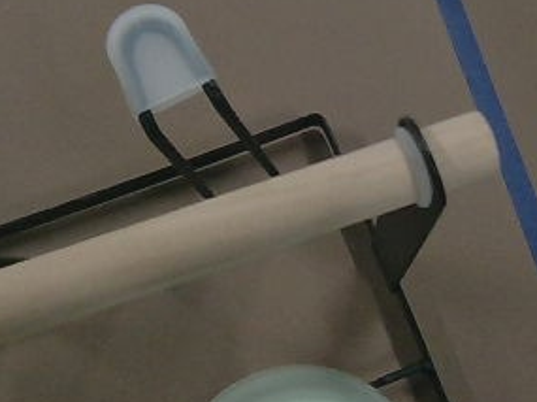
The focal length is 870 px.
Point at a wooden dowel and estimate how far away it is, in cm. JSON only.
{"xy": [51, 289], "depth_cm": 16.2}
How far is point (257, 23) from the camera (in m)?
0.373
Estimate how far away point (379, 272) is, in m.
0.342
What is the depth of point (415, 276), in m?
0.342
